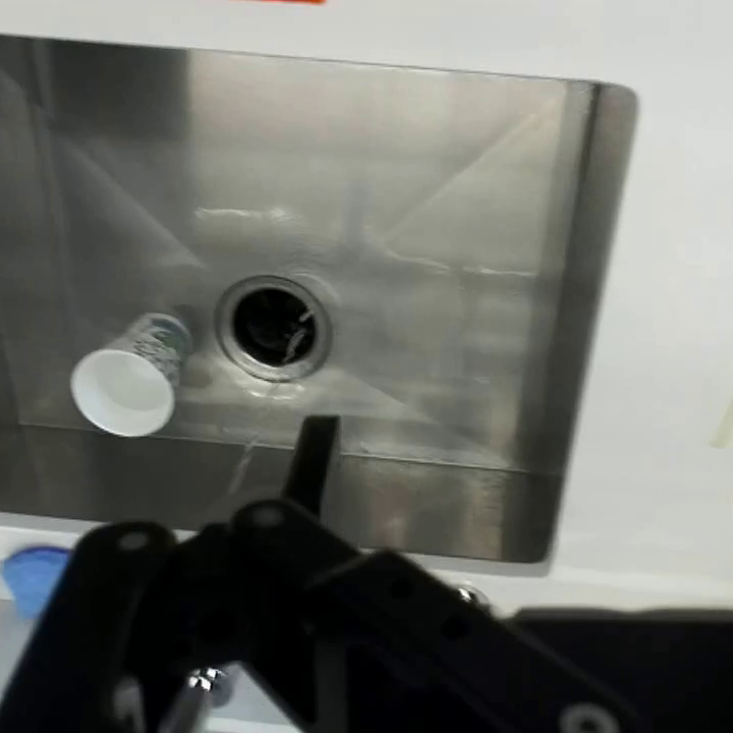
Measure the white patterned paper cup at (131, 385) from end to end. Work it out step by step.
True span ≈ 12.2 cm
Opposite edges: (87, 417), (191, 342)
Span in the image = √((191 - 87)² + (417 - 342)²) = 128 px
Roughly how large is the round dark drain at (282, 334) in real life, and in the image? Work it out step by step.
True span ≈ 8.6 cm
Opposite edges: (244, 296), (305, 357)
Span in the image = √((305 - 244)² + (357 - 296)²) = 86 px
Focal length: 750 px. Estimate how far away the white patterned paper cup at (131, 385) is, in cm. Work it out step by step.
Distance = focal length × true span / span in the image = 750 × 12.2 / 128 = 71.5 cm
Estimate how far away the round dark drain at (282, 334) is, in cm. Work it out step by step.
Distance = focal length × true span / span in the image = 750 × 8.6 / 86 = 75.0 cm
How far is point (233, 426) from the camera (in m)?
0.809
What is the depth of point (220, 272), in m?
0.729
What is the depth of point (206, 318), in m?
0.754
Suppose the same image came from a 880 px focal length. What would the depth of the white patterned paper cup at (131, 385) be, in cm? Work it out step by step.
Distance = focal length × true span / span in the image = 880 × 12.2 / 128 = 83.9 cm
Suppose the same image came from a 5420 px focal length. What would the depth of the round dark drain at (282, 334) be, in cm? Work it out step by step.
Distance = focal length × true span / span in the image = 5420 × 8.6 / 86 = 542.0 cm
